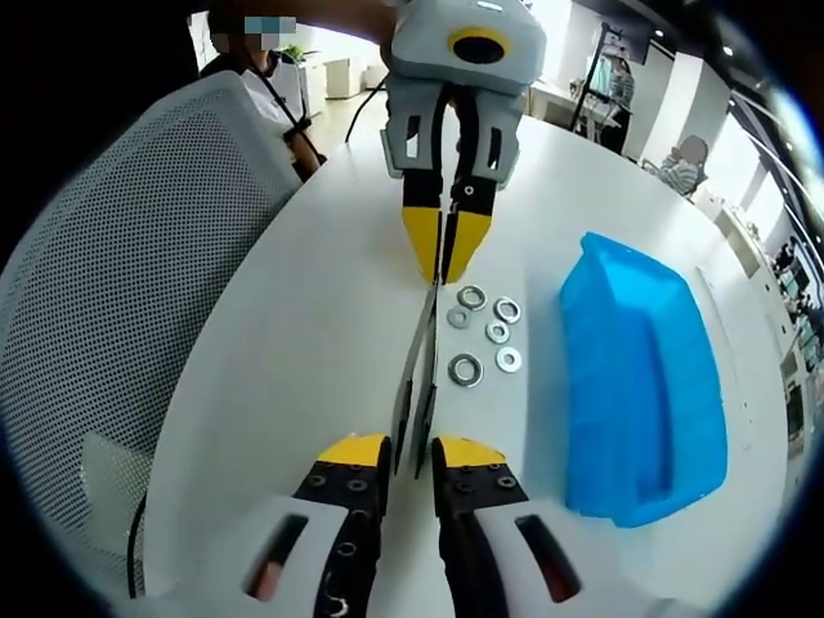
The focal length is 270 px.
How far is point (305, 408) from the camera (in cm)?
12.6
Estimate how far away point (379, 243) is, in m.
0.19
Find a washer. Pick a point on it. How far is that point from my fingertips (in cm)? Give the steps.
Where the fingertips would meet: pixel (421, 439), depth ≈ 12.5 cm
Washer: pixel (465, 359), depth ≈ 14.9 cm
Ahead = object depth − fingertip depth = 14.9 − 12.5 = 2.4 cm
Right of the fingertips ≈ 2.5 cm
Down from the fingertips ≈ -3.7 cm
Straight-line distance = √(ahead² + right² + down²) = √(2.4² + 2.5² + (-3.7)²) = 5.1 cm
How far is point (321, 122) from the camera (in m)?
2.28
